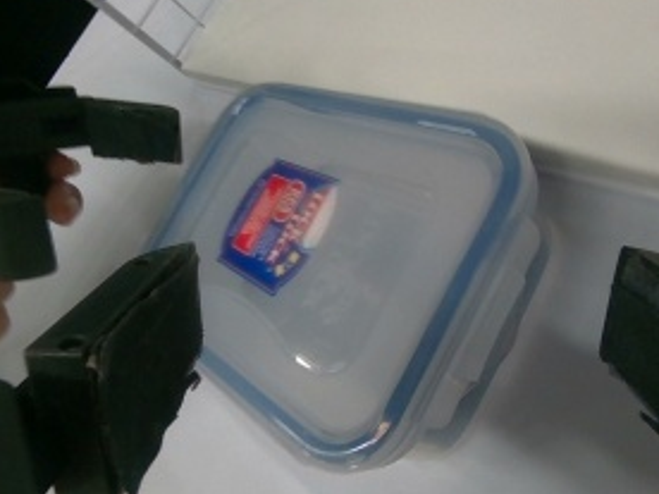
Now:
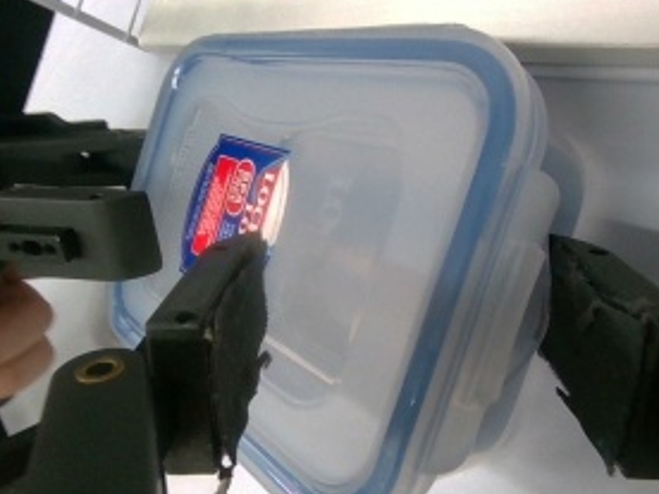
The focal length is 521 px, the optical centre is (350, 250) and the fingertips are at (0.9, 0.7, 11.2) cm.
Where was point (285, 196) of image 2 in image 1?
[330, 212]
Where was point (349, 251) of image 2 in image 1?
[381, 263]
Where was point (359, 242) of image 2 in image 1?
[390, 257]
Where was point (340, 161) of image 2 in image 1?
[384, 198]
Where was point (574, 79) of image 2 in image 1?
[550, 174]
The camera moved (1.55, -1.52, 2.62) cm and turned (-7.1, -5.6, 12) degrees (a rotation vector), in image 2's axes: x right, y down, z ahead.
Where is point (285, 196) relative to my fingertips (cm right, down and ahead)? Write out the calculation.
Match in image 1: (330, 212)
Lens distortion: small
Corrected for the turn = (330, 212) rotated by (7.1, 5.6, -12) degrees = (366, 146)
Disparity in x = 366 - 285 = 81 px
Pixels from centre = 366 - 350 = 16 px
Depth = (focal length * move right - pixels from centre * move ahead) / disparity = (521 * 1.55 - 16 * 2.62) / 81 = (807.55 - 41.92) / 81 = 765.63 / 81 = 9.5 cm
Right of the camera = (x - centre x) * depth / focal length = (285 - 350) * 9.5 / 521 = -1.2 cm
Down from the camera = (y - centre y) * depth / focal length = (196 - 250) * 9.5 / 521 = -1.0 cm
From the fingertips = (right, down, depth) - fingertips = (-1.2, -1.0, 9.5) - (0.9, 0.7, 11.2) = (-2.1, -1.7, -1.7) cm
Between the fingers? no
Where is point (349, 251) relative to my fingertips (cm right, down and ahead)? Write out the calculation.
Match in image 1: (381, 263)
Lens distortion: small
Corrected for the turn = (381, 263) rotated by (7.1, 5.6, -12) degrees = (428, 186)
Disparity in x = 428 - 349 = 79 px
Pixels from centre = 428 - 350 = 78 px
Depth = (focal length * move right - pixels from centre * move ahead) / disparity = (521 * 1.55 - 78 * 2.62) / 79 = (807.55 - 204.36) / 79 = 603.19 / 79 = 7.6 cm
Right of the camera = (x - centre x) * depth / focal length = (349 - 350) * 7.6 / 521 = 0.0 cm
Down from the camera = (y - centre y) * depth / focal length = (251 - 250) * 7.6 / 521 = 0.0 cm
From the fingertips = (right, down, depth) - fingertips = (0.0, 0.0, 7.6) - (0.9, 0.7, 11.2) = (-0.9, -0.7, -3.6) cm
Between the fingers? maybe
